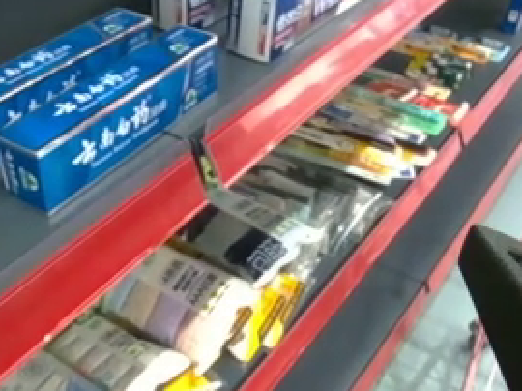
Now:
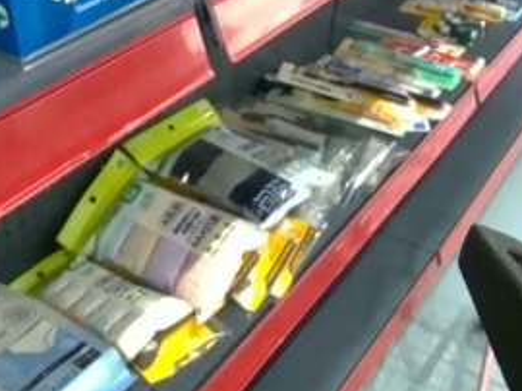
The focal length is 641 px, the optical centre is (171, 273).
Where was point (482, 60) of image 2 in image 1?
[466, 105]
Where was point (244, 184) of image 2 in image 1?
[239, 244]
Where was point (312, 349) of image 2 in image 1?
[305, 379]
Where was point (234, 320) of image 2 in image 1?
[229, 371]
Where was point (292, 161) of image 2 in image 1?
[284, 219]
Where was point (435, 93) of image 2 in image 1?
[421, 139]
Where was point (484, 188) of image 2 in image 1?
[471, 217]
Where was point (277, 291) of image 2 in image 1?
[269, 342]
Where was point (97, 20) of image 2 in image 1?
[110, 167]
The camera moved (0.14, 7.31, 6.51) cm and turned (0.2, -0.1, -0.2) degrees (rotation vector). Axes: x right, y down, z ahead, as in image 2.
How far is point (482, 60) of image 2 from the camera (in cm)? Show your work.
Same point in image 1: (466, 105)
Lens distortion: small
Without the rotation = (466, 105) rotated by (-0.2, 0.1, 0.2) degrees = (468, 108)
Shift in y = 108 - 60 = 48 px
Pixels from centre = 108 - 273 = -165 px
Depth = (focal length * move down - pixels from centre * move ahead) / shift = (641 * 7.31 - (-165) * 6.51) / 48 = (4685.71 - (-1074.15)) / 48 = 5759.86 / 48 = 120.0 cm
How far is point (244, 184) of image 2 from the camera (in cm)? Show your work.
Same point in image 1: (239, 244)
Lens distortion: small
Without the rotation = (239, 244) rotated by (-0.2, 0.1, 0.2) degrees = (240, 246)
Shift in y = 246 - 184 = 62 px
Pixels from centre = 246 - 273 = -27 px
Depth = (focal length * move down - pixels from centre * move ahead) / shift = (641 * 7.31 - (-27) * 6.51) / 62 = (4685.71 - (-175.77)) / 62 = 4861.48 / 62 = 78.4 cm
